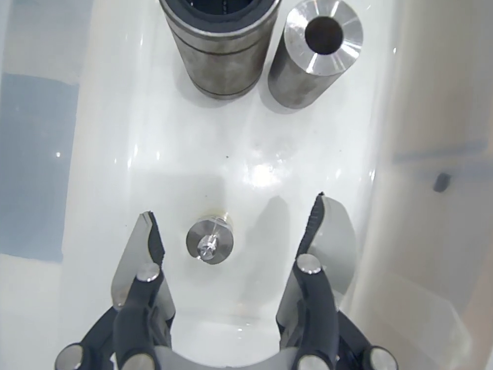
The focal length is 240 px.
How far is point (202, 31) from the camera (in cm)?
8.9
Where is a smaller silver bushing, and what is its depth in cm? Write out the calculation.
Position in the image: (322, 35)
Edge pixels: (279, 42), (351, 65)
Size in the image = √((351 - 279)² + (65 - 42)²) = 76 px
True size ≈ 3.6 cm
Distance = focal length · true size / size in the image = 240 · 3.6 / 76 = 11.4 cm
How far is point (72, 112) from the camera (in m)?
0.159
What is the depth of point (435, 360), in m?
0.104
